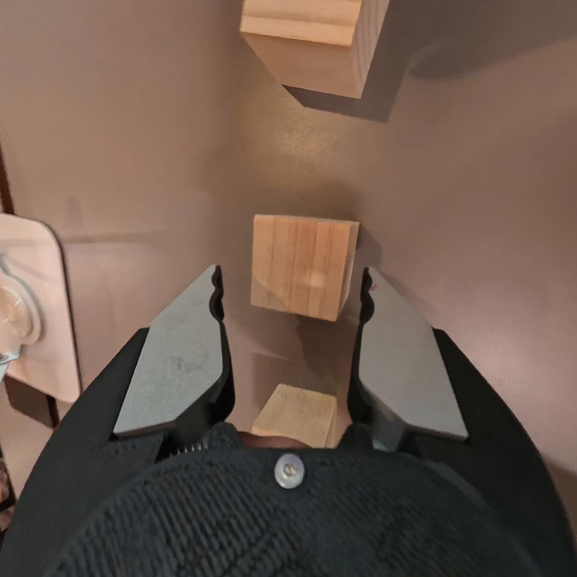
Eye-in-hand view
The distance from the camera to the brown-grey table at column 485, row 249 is 14.8 centimetres.
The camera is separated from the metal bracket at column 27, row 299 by 30.0 centimetres.
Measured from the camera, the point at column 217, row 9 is 16.4 centimetres away.
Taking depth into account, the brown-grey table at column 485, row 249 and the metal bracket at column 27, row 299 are 43.9 centimetres apart.
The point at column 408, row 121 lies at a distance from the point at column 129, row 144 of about 20.8 centimetres.
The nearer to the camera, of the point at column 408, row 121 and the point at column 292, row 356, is the point at column 408, row 121.
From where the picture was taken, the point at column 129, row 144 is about 21.2 centimetres away.
